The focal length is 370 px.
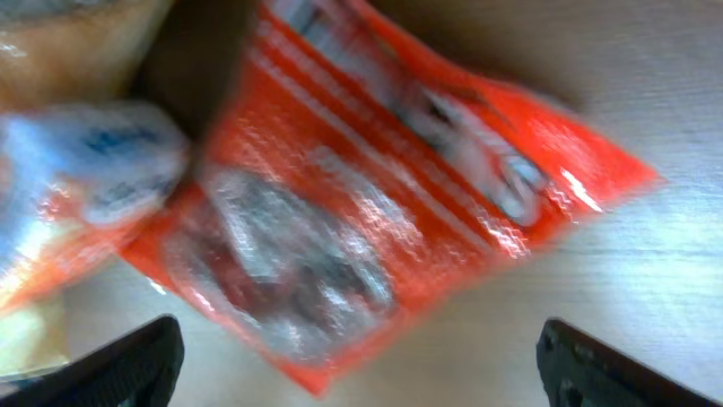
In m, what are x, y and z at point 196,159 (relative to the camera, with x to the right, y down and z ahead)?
(-0.064, -0.017, 0.145)

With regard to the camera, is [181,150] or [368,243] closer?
[368,243]

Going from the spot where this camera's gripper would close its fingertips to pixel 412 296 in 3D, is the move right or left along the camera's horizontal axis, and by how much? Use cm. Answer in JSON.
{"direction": "right", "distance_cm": 1.8}

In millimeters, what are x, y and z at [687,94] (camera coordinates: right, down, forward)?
(96, -31, 106)

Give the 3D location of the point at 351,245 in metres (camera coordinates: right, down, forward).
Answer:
(-0.002, 0.013, 0.109)

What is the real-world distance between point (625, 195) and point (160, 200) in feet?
0.544

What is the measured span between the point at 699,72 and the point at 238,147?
133mm

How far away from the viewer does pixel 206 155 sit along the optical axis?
5.67 inches

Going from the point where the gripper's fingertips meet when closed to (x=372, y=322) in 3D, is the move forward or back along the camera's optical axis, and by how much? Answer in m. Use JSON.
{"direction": "forward", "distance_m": 0.030}

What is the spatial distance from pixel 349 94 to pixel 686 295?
0.482ft

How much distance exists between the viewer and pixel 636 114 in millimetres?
111

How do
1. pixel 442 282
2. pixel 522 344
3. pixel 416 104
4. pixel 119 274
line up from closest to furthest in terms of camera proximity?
1. pixel 416 104
2. pixel 442 282
3. pixel 522 344
4. pixel 119 274

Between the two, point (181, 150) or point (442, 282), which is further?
point (181, 150)

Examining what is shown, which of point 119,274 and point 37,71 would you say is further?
point 119,274

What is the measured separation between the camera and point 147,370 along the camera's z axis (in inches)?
3.12

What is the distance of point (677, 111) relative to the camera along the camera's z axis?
0.109m

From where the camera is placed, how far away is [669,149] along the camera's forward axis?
114mm

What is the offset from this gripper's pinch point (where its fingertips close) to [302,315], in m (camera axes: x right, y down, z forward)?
(-0.019, 0.004, 0.031)

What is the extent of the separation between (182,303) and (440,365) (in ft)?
0.443

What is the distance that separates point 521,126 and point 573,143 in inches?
0.57

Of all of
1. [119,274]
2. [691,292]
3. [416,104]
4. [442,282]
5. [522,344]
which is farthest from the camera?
[119,274]

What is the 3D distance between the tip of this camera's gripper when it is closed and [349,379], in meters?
0.117

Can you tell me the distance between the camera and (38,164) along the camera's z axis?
0.094m

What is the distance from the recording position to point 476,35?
0.357 feet

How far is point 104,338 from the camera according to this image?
21.9cm

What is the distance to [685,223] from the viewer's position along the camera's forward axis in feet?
0.407

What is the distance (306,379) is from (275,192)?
8.4cm
